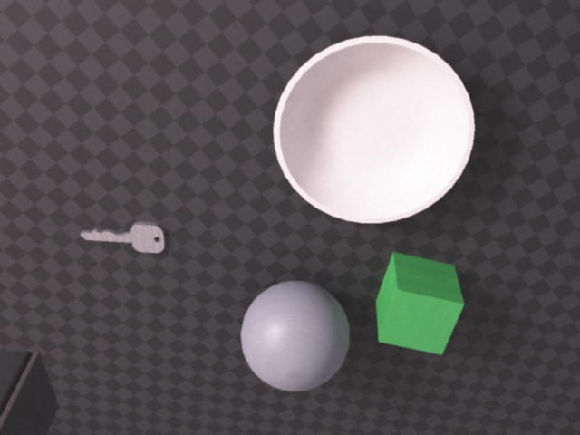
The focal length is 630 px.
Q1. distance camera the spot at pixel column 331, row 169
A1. 35.7cm

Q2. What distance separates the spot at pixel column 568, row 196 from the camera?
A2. 36.2cm

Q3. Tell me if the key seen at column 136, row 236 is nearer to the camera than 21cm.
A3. no

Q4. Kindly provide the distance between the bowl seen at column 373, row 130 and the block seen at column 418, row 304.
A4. 10.3cm

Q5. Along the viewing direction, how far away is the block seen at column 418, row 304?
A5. 36.0cm

